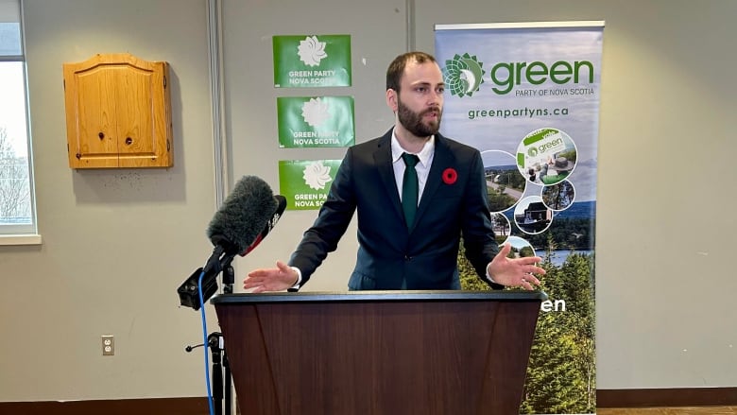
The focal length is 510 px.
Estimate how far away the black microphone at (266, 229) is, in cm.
130.3
